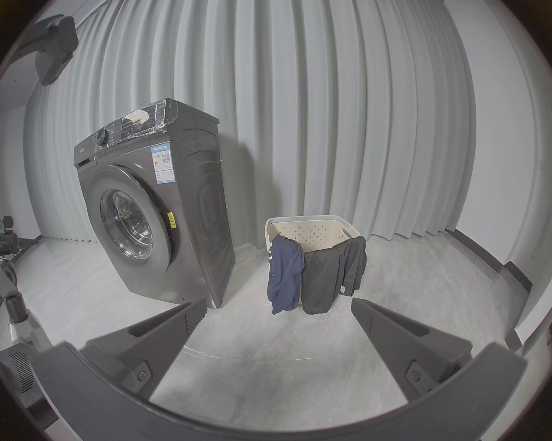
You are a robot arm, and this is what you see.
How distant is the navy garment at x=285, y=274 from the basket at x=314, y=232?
37 cm
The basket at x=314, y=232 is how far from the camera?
80 cm
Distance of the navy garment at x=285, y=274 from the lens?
50 cm
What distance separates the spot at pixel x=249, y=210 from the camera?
103 cm
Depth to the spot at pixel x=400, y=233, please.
116 cm
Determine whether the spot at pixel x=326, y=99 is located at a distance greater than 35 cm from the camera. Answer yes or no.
Yes
